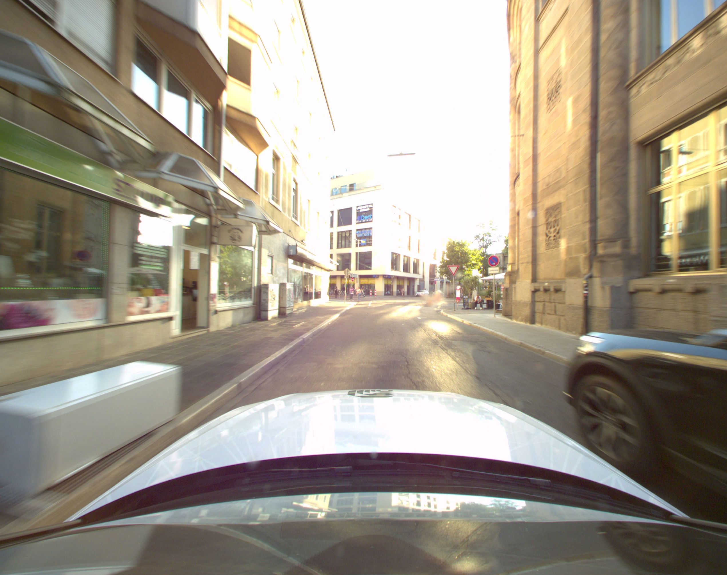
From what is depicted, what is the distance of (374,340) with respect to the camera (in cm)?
777

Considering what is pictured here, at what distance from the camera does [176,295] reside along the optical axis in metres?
6.88

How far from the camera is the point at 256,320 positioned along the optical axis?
10.7 m

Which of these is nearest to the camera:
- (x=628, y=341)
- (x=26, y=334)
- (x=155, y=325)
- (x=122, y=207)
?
(x=628, y=341)

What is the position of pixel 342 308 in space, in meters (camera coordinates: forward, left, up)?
(19.69, 1.48, -1.45)

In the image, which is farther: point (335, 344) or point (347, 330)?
point (347, 330)

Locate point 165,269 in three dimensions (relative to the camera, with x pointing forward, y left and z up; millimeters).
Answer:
(6688, 4746, 419)

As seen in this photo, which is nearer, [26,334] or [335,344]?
[26,334]

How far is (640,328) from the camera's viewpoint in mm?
2502

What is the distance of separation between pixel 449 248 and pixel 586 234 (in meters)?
37.9

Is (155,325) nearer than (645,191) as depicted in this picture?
Yes

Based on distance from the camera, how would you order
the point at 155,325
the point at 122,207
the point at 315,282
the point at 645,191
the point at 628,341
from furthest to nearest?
the point at 315,282 > the point at 645,191 > the point at 155,325 > the point at 122,207 > the point at 628,341

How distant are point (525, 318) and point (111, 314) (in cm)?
1314

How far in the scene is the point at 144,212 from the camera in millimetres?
5886

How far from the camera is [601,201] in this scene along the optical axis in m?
7.95

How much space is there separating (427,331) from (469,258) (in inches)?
1440

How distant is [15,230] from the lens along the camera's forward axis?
12.7 feet

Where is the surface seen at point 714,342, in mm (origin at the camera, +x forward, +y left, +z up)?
(1635, -2097, -325)

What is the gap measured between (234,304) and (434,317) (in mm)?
9511

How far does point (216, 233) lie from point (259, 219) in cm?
134

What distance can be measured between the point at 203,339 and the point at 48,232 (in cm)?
440

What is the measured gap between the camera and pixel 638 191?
745 centimetres

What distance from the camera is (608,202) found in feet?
25.6
